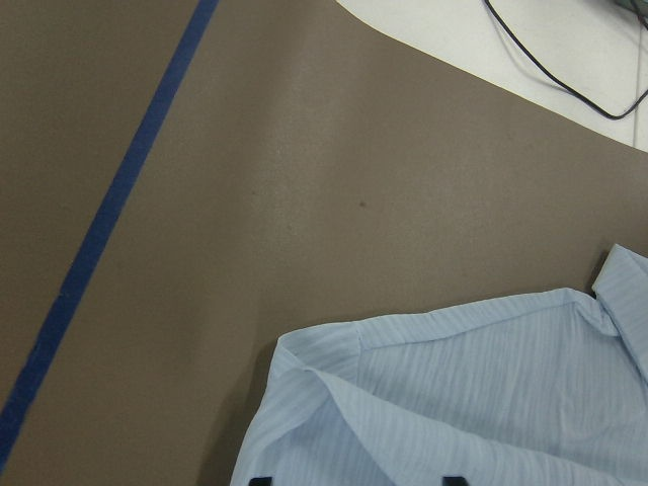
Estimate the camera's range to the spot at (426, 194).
27.8 centimetres
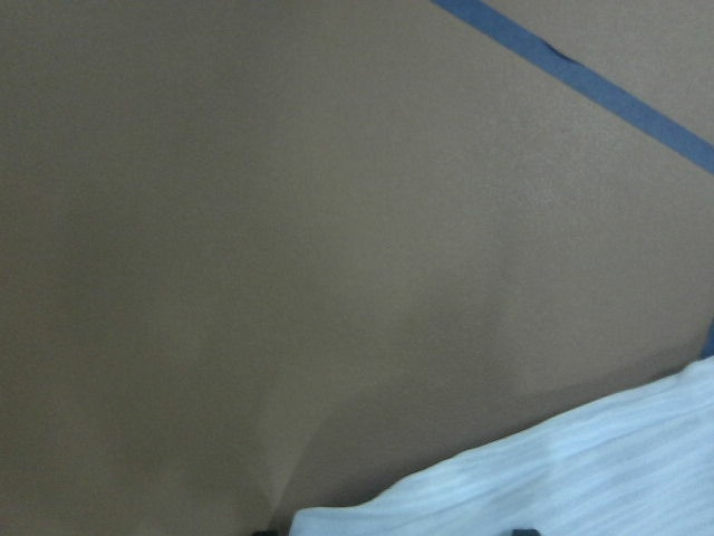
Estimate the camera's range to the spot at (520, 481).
16.3 centimetres
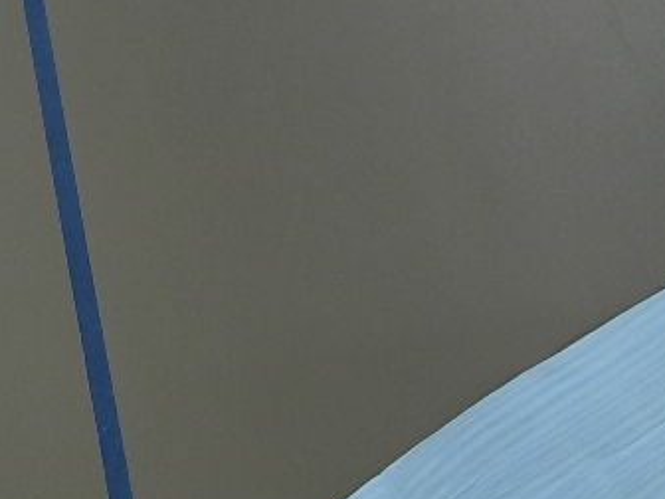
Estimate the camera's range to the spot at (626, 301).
42.9 centimetres
